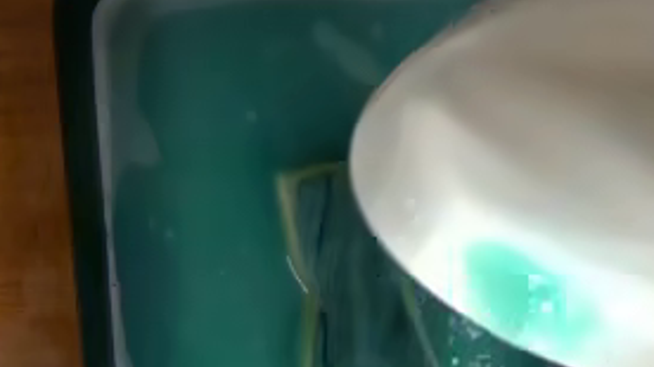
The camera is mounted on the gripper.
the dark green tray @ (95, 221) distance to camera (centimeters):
29.2
